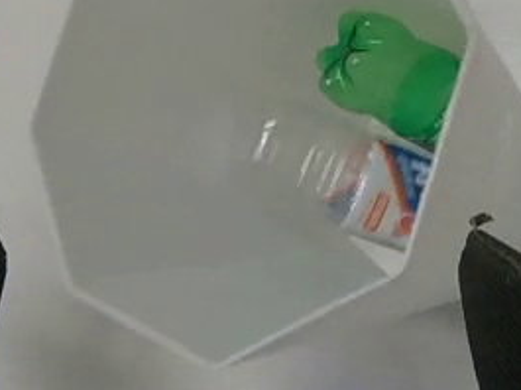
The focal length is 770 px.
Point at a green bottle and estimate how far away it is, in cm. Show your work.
Pixel: (390, 75)
Endpoints: (370, 112), (408, 32)
Apparent span = sqrt((408 - 370)^2 + (112 - 32)^2) = 89 px
Physical span ≈ 5.5 cm
Distance from the camera = focal length * physical span / apparent span = 770 * 5.5 / 89 = 47.6 cm
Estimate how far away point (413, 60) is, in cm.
46.7
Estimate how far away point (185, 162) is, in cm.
44.7
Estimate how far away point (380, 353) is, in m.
0.562
